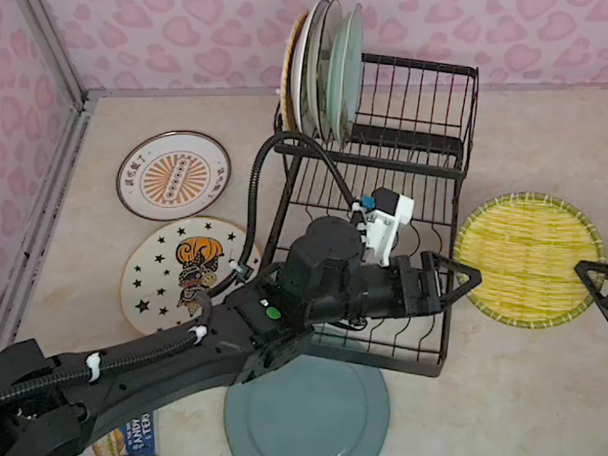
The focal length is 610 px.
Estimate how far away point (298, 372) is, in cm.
87.0
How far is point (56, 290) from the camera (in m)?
0.96
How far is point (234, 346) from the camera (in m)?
0.55
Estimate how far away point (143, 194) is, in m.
1.07
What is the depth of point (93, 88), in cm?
125.9
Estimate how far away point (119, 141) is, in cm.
115.4
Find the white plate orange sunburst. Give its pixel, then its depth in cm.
(165, 174), 109.2 cm
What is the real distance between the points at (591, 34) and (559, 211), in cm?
53.4
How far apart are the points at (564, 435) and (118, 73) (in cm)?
100.2
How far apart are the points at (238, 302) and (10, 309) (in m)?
0.58
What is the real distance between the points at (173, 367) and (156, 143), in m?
0.68
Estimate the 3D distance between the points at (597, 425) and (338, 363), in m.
0.36
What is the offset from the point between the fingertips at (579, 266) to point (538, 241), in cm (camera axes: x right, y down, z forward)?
-3.6, -2.4, 4.0
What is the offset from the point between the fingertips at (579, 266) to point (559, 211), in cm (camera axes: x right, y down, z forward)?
-1.0, -6.1, 4.0
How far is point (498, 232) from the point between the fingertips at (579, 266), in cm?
10.4
